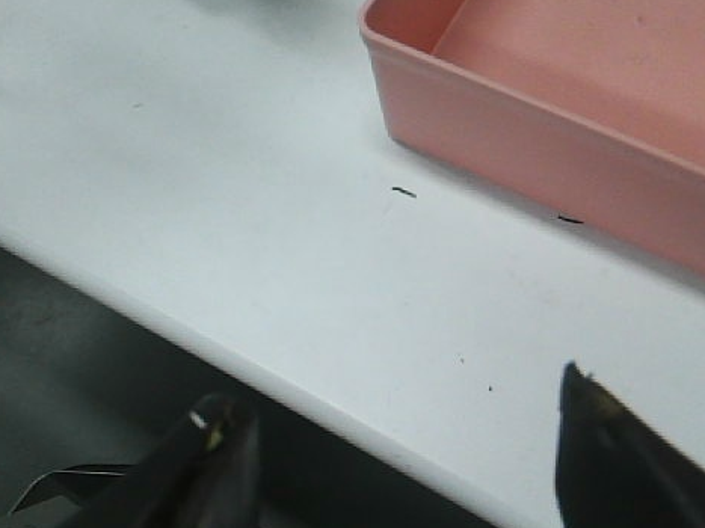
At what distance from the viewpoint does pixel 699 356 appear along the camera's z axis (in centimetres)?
38.9

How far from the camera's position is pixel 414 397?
1.284ft

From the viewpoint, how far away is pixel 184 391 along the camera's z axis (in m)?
1.233

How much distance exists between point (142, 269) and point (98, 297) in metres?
0.029

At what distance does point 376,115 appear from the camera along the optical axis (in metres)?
0.462

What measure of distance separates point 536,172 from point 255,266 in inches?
6.51

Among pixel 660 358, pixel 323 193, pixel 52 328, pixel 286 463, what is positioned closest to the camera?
pixel 660 358

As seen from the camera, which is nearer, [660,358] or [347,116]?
[660,358]

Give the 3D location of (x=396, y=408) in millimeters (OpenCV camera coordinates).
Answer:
(23, 75, 390)

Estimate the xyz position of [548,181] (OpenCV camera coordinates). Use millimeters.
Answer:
(106, -45, 397)

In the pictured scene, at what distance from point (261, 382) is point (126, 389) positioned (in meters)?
0.904

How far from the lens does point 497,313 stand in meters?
0.406

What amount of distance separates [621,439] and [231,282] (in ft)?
1.140

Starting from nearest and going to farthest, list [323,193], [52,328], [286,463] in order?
[323,193]
[286,463]
[52,328]

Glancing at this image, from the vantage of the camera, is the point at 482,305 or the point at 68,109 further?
the point at 68,109

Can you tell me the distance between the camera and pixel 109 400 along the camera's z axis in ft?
4.049

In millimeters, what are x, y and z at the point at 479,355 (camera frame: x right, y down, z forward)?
(68, 49, 398)

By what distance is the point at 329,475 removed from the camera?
3.862 ft

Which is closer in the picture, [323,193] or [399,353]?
[399,353]

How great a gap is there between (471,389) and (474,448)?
30 mm

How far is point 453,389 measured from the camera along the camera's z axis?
0.392 meters

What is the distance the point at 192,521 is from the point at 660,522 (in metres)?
0.051

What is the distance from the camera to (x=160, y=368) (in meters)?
1.249
